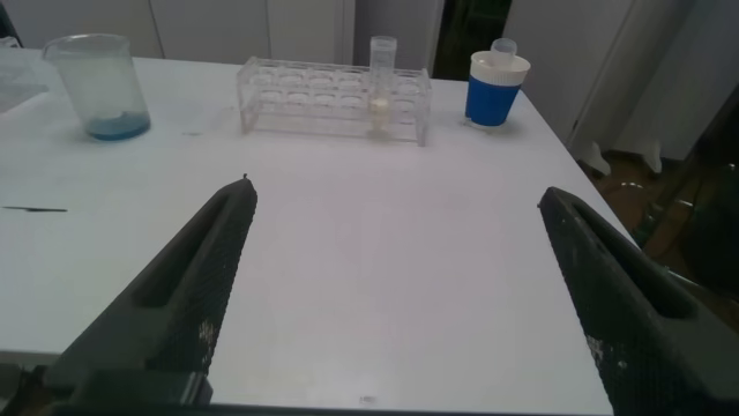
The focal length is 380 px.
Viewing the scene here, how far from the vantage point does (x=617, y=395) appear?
80 millimetres

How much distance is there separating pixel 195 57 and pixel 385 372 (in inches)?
57.59

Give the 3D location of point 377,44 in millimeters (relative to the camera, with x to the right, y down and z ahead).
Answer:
(12, -197, 439)

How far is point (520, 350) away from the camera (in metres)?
0.274

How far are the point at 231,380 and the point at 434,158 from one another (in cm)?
33.1

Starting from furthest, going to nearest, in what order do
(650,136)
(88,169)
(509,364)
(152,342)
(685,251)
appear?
1. (650,136)
2. (685,251)
3. (88,169)
4. (509,364)
5. (152,342)

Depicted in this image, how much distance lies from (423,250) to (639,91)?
6.064ft

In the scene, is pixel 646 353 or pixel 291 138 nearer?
pixel 646 353

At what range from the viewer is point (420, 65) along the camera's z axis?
3.997 feet

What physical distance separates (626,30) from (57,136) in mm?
1668

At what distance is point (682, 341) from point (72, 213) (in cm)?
44.3

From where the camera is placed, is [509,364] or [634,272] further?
[509,364]

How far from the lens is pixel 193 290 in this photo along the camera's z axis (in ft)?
0.268

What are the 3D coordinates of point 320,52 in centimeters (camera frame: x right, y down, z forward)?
(-14.2, -48.9, 114.7)

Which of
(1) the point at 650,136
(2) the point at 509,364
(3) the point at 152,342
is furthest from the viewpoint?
(1) the point at 650,136

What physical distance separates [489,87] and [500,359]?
359mm

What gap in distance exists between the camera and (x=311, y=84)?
500mm

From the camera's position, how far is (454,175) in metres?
0.440

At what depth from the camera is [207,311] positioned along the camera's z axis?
0.289 feet

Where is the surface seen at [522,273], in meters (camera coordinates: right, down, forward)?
(0.138, 0.054, 0.330)

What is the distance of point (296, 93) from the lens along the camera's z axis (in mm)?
501

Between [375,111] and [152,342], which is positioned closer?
[152,342]

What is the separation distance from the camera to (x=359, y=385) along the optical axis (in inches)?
9.79
